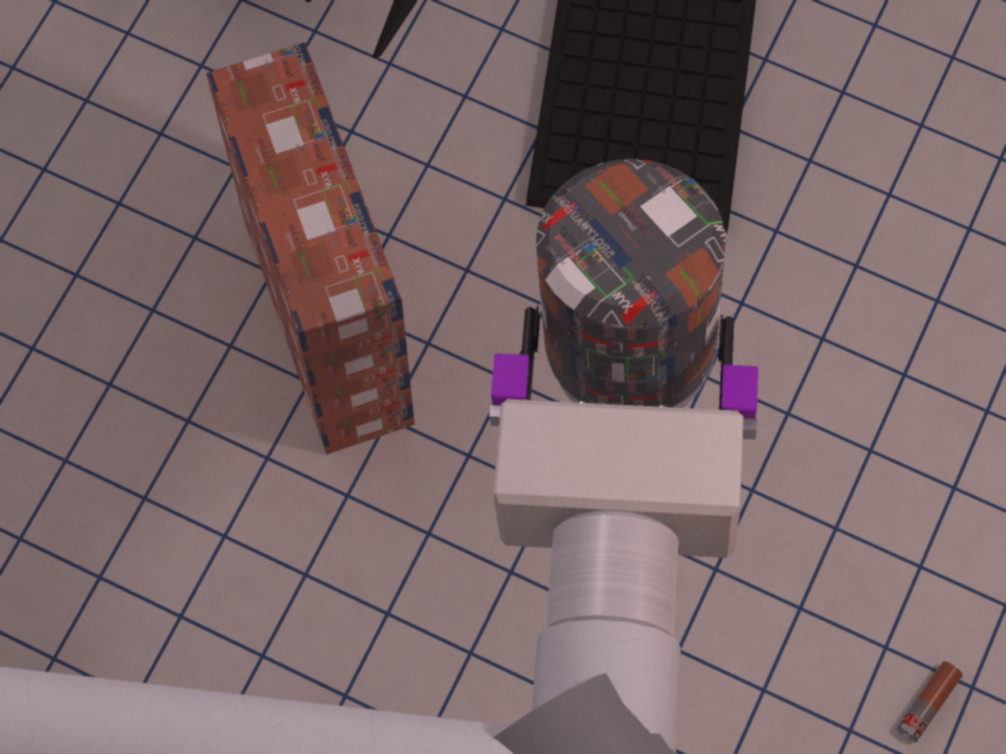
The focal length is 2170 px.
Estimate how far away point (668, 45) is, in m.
1.422
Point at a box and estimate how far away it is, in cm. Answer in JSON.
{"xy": [315, 246], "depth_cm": 116.4}
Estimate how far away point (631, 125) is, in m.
1.399
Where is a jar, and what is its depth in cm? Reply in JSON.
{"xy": [631, 284], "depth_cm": 90.4}
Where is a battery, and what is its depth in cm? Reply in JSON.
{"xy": [929, 701], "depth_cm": 127.2}
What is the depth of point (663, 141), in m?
1.395
